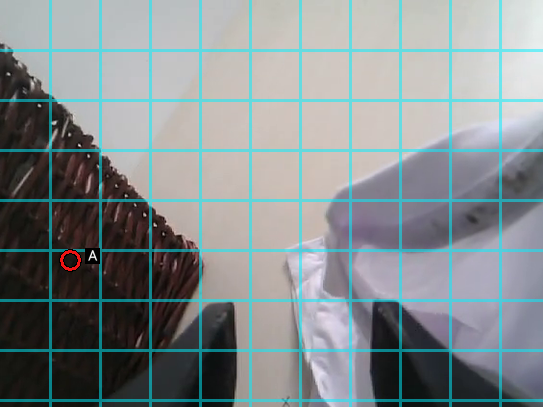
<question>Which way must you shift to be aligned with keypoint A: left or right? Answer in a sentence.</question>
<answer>To line up with keypoint A, the gripper must shift left.</answer>
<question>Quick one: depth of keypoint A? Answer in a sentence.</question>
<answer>By my estimate, keypoint A is 14.7 inches from the camera.</answer>
